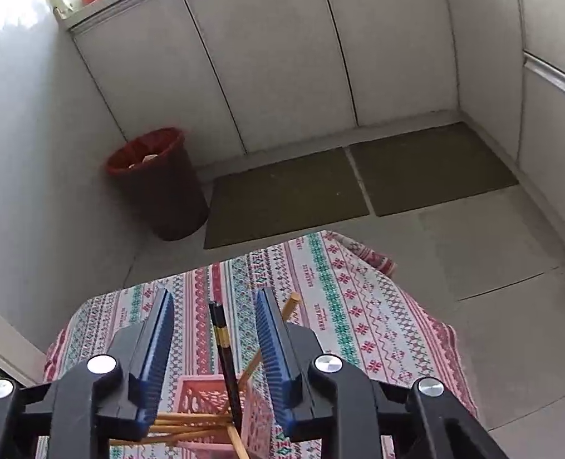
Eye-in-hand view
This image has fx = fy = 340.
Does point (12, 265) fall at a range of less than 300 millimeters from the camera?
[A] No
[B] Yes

A

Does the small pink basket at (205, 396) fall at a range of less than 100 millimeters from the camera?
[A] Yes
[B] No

B

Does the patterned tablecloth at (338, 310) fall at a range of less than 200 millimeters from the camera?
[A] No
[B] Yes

A

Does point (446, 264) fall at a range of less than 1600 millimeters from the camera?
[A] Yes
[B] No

A

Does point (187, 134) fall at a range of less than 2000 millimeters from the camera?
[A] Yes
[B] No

A

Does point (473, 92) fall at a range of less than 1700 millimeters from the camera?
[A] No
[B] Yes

B

